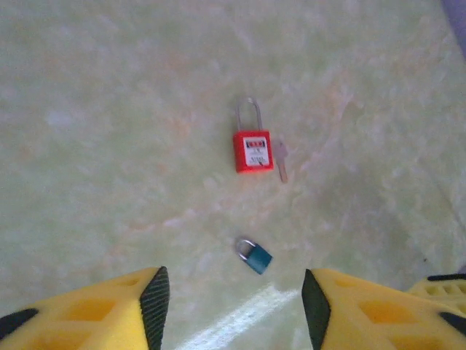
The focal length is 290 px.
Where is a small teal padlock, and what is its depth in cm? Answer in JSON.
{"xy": [254, 255], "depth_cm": 31.2}
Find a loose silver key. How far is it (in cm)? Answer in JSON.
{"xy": [281, 159], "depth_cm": 35.0}
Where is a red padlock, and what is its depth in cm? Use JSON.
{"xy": [253, 149], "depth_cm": 31.6}
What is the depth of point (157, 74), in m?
0.31
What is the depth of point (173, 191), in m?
0.30
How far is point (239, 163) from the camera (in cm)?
31.7
